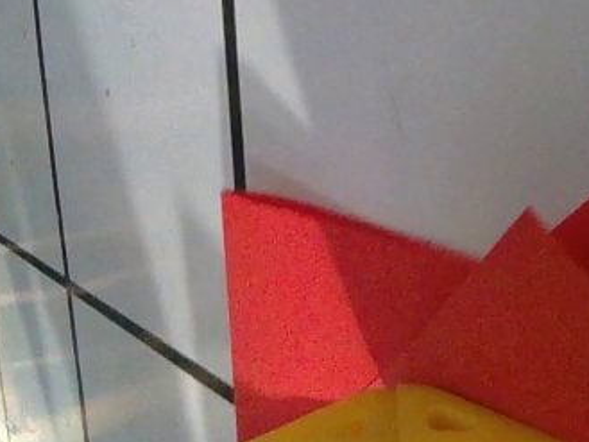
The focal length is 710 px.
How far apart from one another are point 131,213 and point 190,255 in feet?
0.089

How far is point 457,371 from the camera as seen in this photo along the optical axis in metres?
0.082

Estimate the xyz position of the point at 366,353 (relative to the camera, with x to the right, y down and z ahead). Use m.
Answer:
(0.010, 0.018, 0.098)

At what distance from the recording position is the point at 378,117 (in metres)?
0.092

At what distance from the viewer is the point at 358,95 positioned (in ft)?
0.309

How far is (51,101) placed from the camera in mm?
197

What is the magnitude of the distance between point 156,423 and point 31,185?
91 millimetres

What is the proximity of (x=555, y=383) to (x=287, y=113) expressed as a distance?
0.187 feet

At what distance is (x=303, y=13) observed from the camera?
100mm

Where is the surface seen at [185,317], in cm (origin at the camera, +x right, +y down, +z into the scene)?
(-2.2, 2.0, 15.2)

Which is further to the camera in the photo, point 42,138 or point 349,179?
point 42,138

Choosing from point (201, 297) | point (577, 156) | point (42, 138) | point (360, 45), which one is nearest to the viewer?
point (577, 156)

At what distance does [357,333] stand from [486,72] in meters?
0.041

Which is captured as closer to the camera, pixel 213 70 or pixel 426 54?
pixel 426 54

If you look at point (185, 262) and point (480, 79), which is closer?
point (480, 79)

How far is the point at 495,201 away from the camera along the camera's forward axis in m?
0.078

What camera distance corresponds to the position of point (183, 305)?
0.152 meters

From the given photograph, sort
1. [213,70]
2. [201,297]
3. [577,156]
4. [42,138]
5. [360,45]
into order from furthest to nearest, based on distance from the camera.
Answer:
[42,138], [201,297], [213,70], [360,45], [577,156]

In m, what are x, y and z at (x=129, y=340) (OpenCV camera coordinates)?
(-0.040, 0.029, 0.181)

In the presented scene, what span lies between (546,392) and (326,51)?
0.175 ft

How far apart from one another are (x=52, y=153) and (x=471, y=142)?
152mm

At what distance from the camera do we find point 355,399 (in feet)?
0.285

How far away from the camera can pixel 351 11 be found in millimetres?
92
